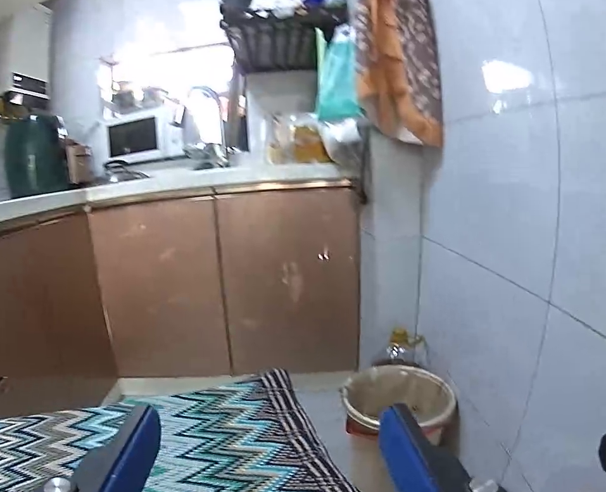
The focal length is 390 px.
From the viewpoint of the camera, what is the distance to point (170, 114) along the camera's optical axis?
1.630 m

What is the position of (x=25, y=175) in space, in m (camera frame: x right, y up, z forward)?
(-0.977, 0.294, 1.121)

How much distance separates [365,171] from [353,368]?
0.697 metres

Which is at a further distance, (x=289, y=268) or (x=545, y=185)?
(x=289, y=268)

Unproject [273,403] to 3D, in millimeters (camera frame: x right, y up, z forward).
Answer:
(-39, -213, 496)

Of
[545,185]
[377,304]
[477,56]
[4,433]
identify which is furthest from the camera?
[377,304]

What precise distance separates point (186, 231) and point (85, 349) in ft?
1.668

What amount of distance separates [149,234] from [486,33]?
3.624 ft

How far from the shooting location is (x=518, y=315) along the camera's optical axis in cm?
59.0

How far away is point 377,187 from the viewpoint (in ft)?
3.453

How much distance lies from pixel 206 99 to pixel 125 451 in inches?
69.85

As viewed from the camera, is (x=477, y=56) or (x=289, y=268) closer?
(x=477, y=56)

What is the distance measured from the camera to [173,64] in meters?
1.716

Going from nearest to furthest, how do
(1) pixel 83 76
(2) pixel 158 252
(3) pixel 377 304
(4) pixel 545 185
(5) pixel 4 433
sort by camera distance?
(5) pixel 4 433 → (4) pixel 545 185 → (3) pixel 377 304 → (2) pixel 158 252 → (1) pixel 83 76

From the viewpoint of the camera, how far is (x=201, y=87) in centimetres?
153.0

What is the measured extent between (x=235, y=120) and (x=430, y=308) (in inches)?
47.40

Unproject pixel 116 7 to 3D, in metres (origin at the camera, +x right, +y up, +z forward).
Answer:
(-0.898, 1.273, 1.557)

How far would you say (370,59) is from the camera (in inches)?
35.20

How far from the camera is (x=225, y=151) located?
1.611 metres

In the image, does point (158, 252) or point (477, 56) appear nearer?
point (477, 56)

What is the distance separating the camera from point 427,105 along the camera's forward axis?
857 mm

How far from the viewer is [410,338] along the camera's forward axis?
1.039 metres

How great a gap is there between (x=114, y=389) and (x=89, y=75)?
4.919 feet
